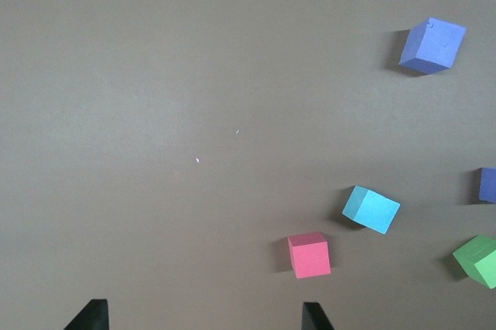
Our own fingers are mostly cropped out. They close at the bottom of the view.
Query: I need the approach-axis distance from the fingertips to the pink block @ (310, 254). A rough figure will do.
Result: Roughly 40 cm.
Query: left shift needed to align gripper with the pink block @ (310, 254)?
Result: no
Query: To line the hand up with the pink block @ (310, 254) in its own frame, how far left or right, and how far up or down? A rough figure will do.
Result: Right 16 cm and down 8 cm.
